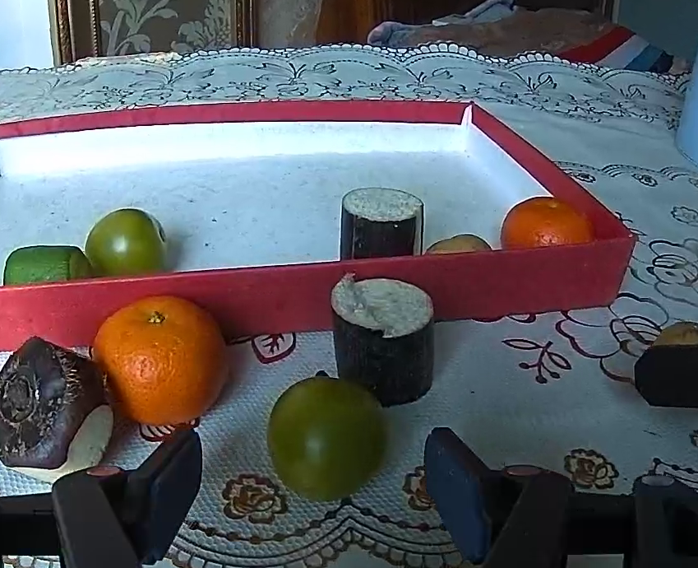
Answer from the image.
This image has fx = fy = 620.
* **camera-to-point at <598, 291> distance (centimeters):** 25.3
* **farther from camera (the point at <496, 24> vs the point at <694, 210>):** point at <496, 24>
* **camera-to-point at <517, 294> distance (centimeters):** 24.1
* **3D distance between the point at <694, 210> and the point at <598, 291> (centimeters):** 16.6
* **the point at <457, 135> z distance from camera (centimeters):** 39.5
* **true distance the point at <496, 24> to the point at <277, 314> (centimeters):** 138.0
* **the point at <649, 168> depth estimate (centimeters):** 41.8
